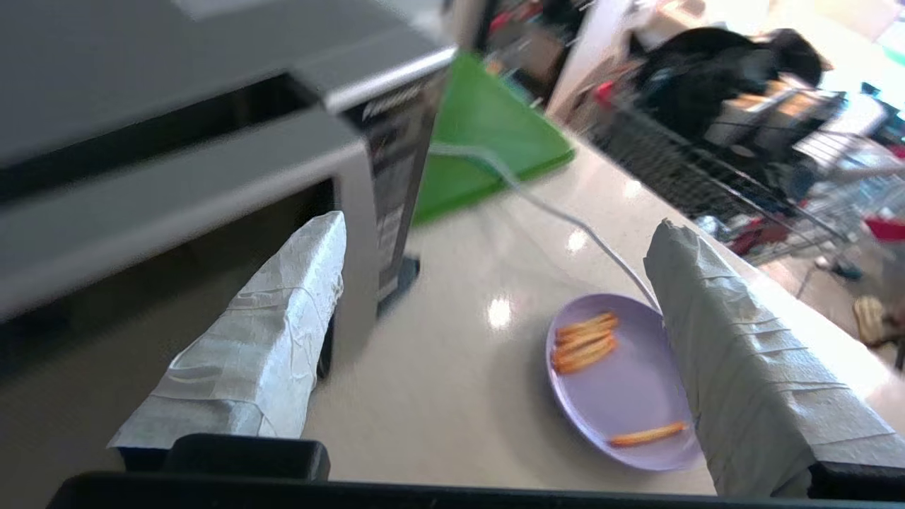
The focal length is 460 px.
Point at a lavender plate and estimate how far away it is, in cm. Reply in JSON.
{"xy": [620, 398], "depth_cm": 49.6}
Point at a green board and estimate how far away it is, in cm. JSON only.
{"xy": [485, 119], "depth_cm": 67.4}
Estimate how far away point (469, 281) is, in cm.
53.0
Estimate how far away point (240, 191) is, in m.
0.172
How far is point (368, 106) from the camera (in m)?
0.230
